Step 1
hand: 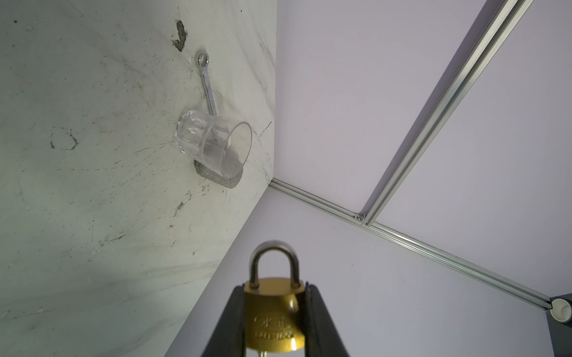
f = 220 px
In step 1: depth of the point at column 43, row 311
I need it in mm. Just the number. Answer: 233
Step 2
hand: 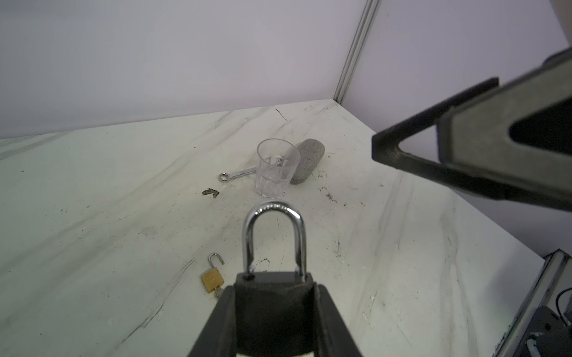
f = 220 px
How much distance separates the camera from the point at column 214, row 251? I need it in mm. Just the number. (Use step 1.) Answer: 611
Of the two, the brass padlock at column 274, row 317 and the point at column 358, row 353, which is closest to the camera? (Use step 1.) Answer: brass padlock at column 274, row 317
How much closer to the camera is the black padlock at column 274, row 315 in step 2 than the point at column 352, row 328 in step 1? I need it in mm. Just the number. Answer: 584
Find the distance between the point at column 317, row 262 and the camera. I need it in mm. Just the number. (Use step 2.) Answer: 382
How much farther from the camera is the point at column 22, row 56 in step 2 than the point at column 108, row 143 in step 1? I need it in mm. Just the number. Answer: 147
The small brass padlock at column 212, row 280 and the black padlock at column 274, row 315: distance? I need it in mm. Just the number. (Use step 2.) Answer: 265
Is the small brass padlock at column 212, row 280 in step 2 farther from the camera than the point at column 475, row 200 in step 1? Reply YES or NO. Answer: NO
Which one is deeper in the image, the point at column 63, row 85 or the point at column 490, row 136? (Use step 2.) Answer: point at column 63, row 85
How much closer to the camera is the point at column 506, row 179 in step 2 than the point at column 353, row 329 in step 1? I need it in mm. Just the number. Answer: 599
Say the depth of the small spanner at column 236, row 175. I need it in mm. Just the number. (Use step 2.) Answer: 475
